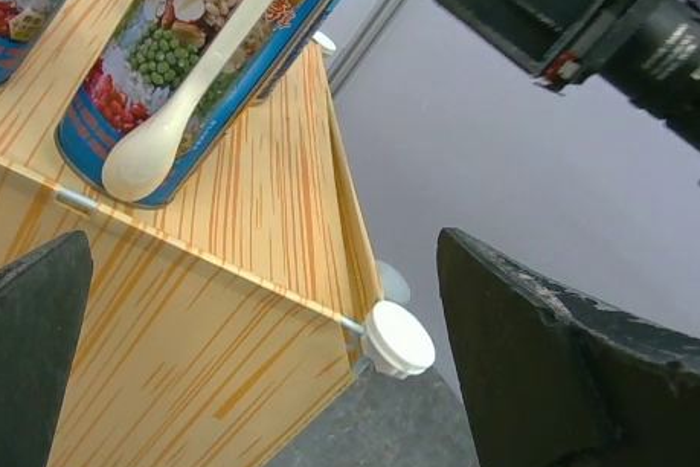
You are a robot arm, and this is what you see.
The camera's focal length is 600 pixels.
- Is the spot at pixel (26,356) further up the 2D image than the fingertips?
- No.
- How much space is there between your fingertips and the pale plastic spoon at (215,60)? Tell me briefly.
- 3.9 inches.
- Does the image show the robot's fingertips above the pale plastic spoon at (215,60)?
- No.
